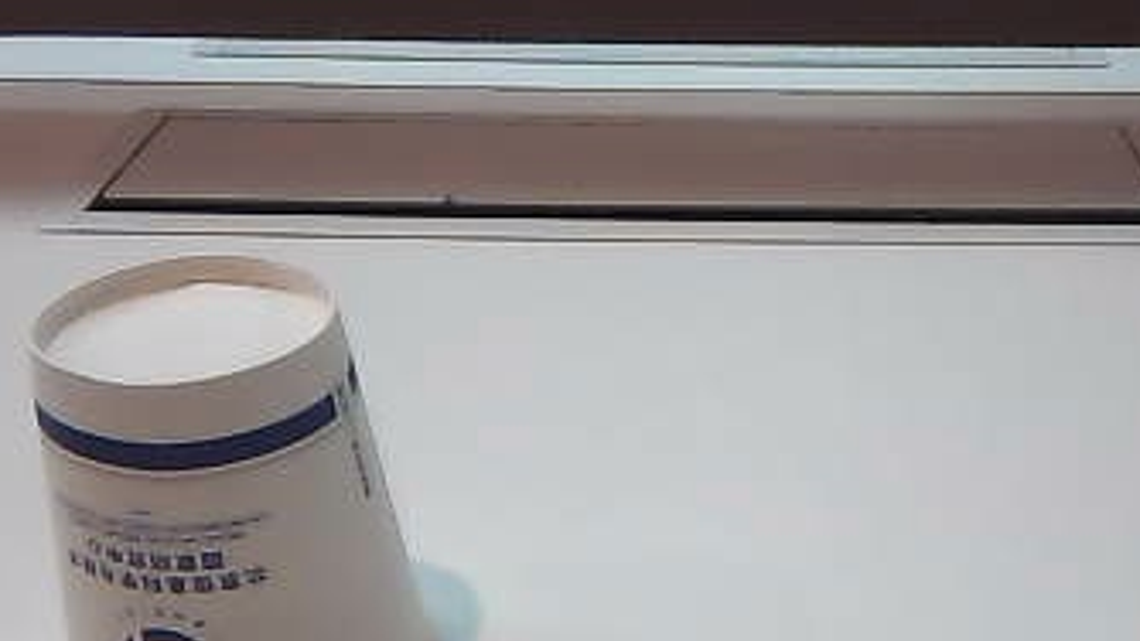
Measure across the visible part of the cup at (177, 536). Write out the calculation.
Actual span ≈ 6.0 cm
Opposite edges: (58, 556), (388, 501)
Span in the image = √((388 - 58)² + (556 - 501)²) = 335 px
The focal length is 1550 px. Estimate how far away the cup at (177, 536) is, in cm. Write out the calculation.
Depth = focal length × actual span / span in the image = 1550 × 6.0 / 335 = 27.8 cm
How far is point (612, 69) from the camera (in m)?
0.638
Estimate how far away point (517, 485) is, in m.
0.401
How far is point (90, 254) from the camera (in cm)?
51.5
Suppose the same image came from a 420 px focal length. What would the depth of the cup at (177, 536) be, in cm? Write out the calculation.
Depth = focal length × actual span / span in the image = 420 × 6.0 / 335 = 7.5 cm
